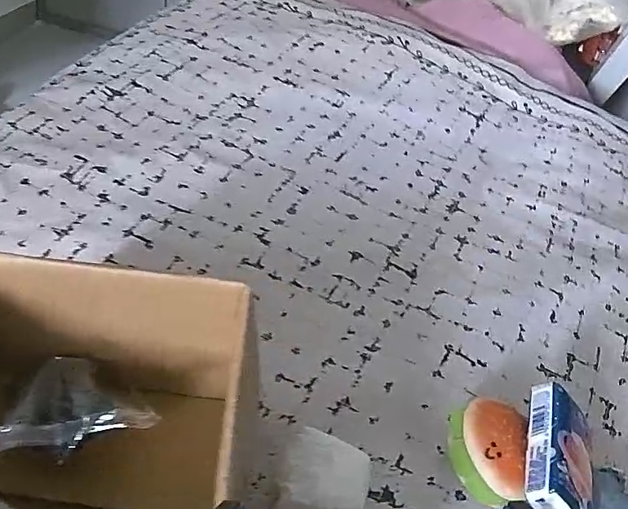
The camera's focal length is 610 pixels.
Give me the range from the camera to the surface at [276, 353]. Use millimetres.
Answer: 345
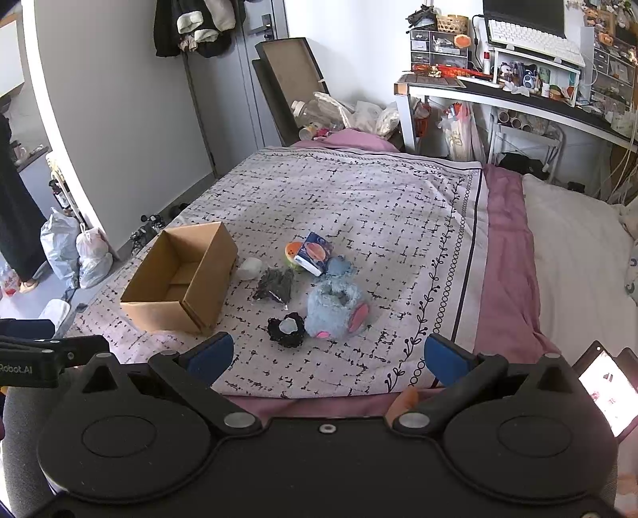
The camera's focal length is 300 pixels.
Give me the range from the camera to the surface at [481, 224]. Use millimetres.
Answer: 574
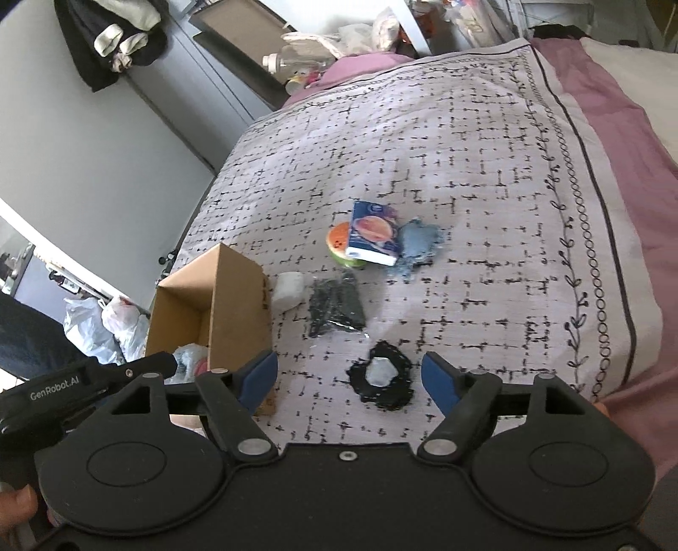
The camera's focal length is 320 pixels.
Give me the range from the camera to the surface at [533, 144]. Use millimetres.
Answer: 327
